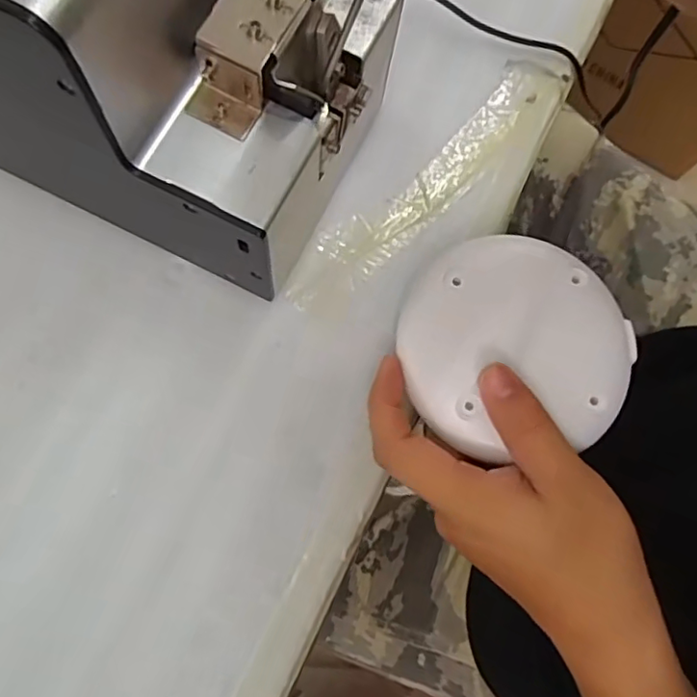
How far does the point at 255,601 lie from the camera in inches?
9.77

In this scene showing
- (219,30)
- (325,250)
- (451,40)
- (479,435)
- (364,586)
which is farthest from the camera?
(364,586)

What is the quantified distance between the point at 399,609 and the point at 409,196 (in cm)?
30.2

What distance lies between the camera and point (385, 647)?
0.437 metres

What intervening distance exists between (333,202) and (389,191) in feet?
0.097

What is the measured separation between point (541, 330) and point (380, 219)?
3.84 inches

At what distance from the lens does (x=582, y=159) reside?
19.67 inches

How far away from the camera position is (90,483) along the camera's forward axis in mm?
247

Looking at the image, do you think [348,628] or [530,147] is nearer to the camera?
[530,147]

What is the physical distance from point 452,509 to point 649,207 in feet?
1.214

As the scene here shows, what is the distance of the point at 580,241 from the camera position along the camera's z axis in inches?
19.44

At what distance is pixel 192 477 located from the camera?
0.831 ft

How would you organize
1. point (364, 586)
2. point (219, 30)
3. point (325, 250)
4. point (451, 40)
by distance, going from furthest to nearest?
point (364, 586) > point (451, 40) > point (325, 250) > point (219, 30)

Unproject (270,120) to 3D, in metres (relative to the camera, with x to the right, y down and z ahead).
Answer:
(-0.029, -0.085, 0.216)

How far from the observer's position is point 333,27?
8.41 inches

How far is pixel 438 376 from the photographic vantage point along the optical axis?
257 millimetres

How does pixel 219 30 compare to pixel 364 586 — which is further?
pixel 364 586

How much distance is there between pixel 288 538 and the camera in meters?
0.254

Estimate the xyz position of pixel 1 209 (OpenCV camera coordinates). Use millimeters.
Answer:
(-167, -67, 279)

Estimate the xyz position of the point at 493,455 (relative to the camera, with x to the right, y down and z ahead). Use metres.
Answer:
(0.064, 0.047, 0.256)

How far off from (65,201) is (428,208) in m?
0.178

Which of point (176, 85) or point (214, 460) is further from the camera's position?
point (214, 460)

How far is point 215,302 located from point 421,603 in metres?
0.284
